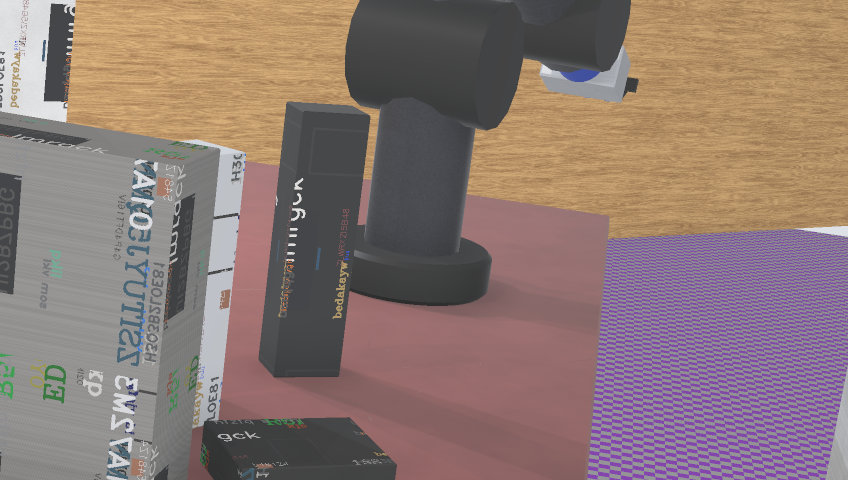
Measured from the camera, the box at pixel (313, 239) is 109 centimeters away.
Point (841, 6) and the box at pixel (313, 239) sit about 445 centimeters from each other.
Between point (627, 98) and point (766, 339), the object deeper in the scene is point (627, 98).
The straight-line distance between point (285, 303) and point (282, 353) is 4 centimeters.
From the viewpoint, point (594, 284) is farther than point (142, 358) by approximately 64 centimeters.
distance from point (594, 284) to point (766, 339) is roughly 260 centimeters
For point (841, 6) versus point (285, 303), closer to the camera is point (285, 303).
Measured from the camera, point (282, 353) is 110 centimeters away.
